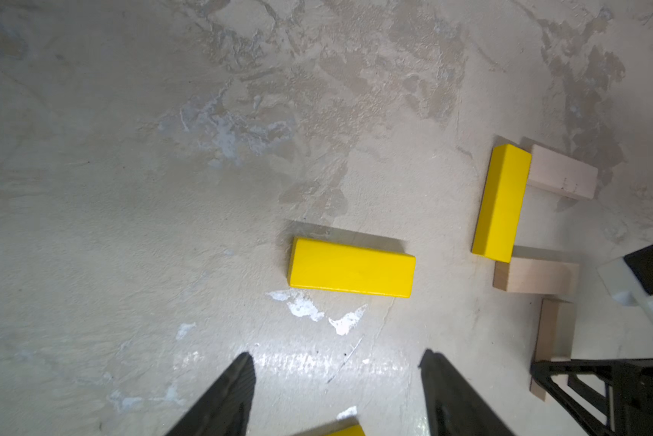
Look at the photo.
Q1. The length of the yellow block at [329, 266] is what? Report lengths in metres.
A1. ~0.091 m.

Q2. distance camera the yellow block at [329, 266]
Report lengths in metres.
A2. ~0.171 m.

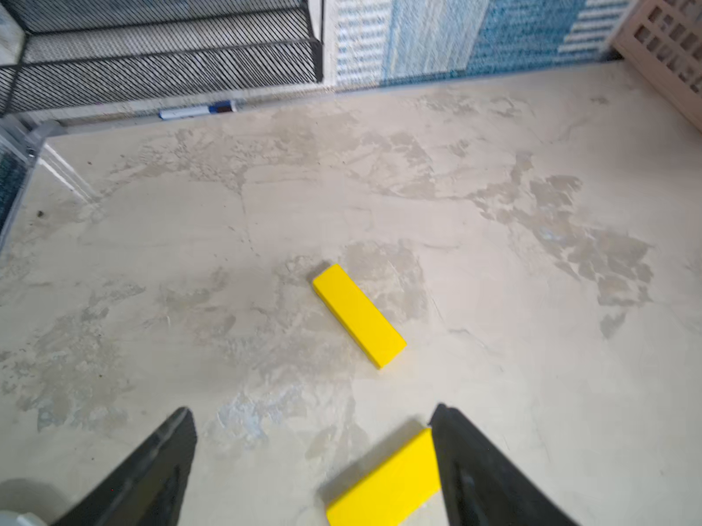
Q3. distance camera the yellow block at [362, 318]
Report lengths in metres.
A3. ~0.254 m.

